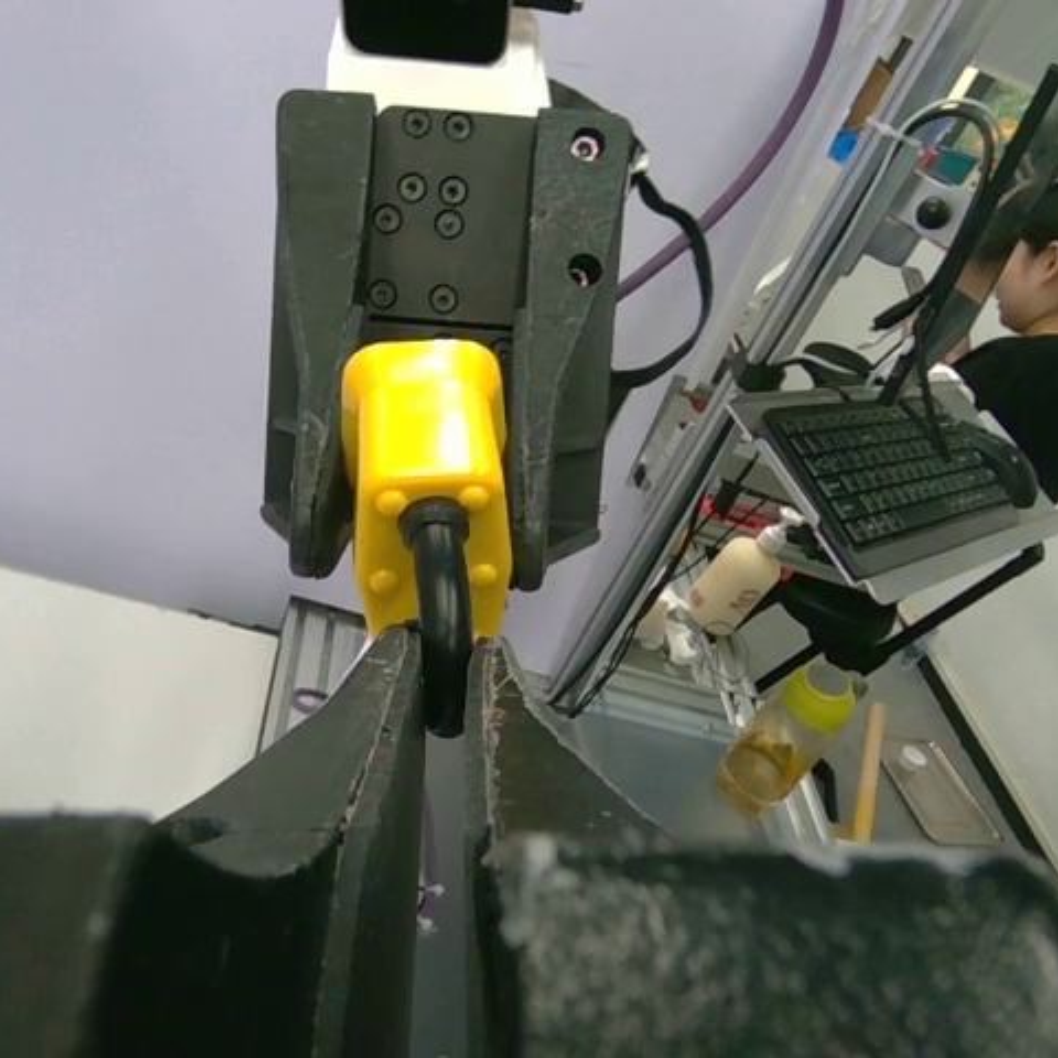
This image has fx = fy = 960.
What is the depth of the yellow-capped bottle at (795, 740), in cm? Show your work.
True span ≈ 6.9 cm
Edges: (759, 713), (818, 758)
Apparent span = √((818 - 759)² + (758 - 713)²) = 74 px
Distance from the camera = focal length × true span / apparent span = 960 × 6.9 / 74 = 89.5 cm
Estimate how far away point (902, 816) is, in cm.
232.7
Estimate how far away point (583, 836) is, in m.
0.074
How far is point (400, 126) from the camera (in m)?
0.221
